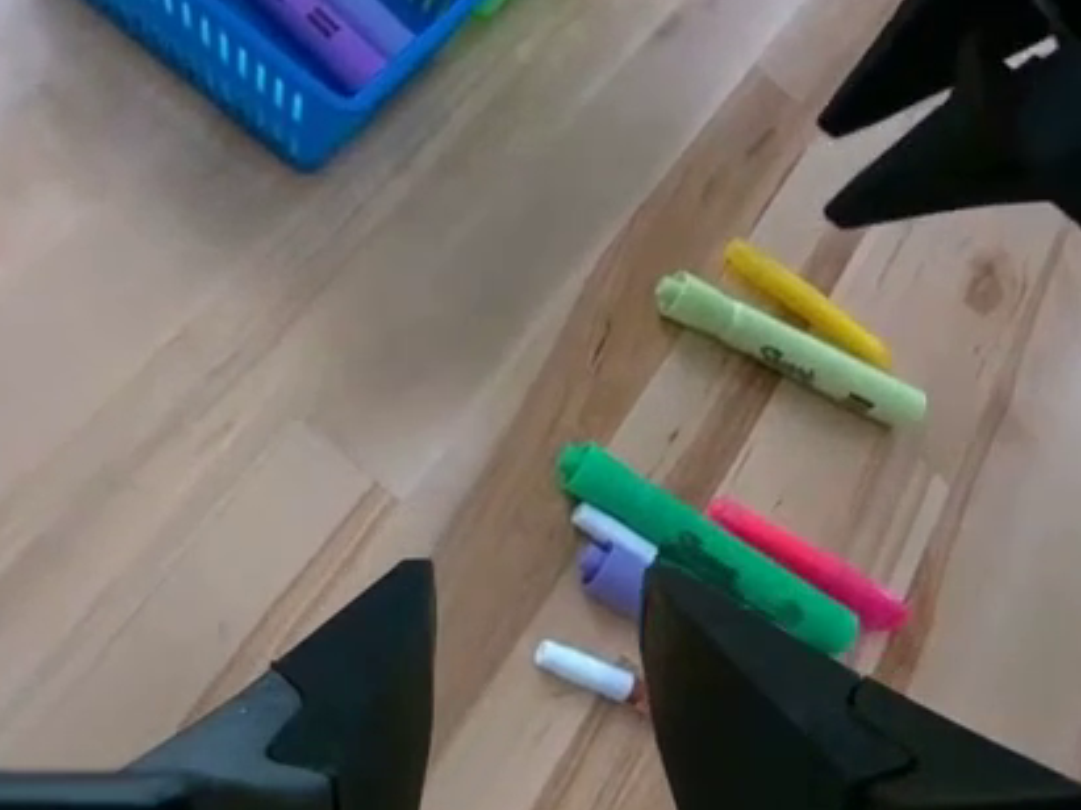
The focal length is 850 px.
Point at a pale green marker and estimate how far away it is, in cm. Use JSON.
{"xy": [695, 306], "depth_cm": 32.5}
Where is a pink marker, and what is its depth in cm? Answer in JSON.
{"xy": [835, 579], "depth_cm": 31.3}
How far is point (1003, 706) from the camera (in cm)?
33.3
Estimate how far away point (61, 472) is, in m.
0.244
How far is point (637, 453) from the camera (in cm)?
31.2
